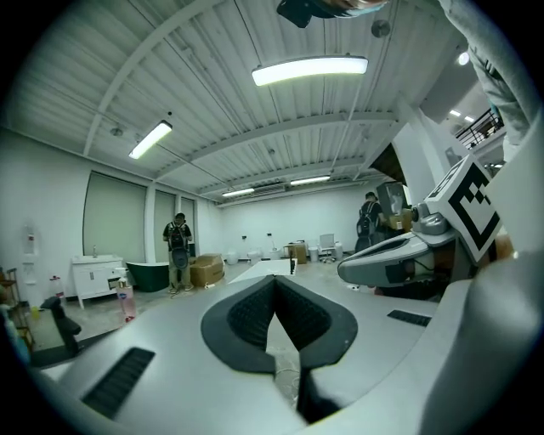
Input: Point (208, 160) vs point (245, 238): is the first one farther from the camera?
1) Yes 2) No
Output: 2
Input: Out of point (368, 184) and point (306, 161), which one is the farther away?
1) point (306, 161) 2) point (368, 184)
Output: 2
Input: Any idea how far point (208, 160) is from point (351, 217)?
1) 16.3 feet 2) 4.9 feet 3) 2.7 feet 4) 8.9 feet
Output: 1
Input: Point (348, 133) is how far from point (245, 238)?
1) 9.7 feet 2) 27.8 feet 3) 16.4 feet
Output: 3
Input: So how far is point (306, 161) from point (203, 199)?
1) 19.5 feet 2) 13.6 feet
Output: 2
